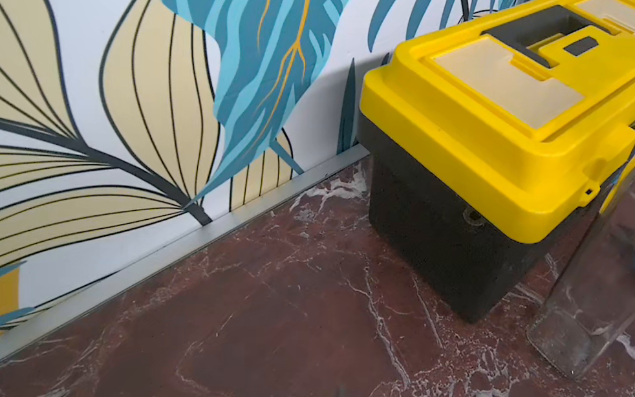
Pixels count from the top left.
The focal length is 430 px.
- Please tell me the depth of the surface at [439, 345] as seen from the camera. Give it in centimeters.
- 35 cm
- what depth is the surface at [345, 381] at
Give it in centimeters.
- 34 cm
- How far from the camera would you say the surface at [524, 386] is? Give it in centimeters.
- 33 cm
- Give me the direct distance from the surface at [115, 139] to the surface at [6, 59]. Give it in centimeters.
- 8 cm
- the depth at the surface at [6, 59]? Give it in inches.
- 12 in
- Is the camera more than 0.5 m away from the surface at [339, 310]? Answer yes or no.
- No
